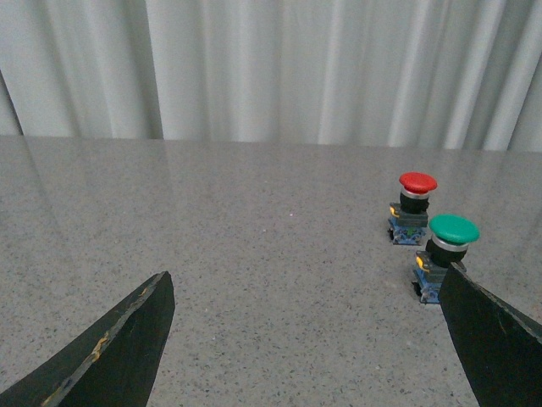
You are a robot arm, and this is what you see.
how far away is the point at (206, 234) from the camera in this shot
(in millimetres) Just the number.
395
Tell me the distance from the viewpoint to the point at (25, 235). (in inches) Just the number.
15.3
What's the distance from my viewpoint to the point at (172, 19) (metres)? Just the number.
0.589
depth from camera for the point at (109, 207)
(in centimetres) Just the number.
45.0
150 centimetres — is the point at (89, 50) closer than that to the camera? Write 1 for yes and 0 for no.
1
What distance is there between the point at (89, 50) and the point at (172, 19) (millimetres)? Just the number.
168
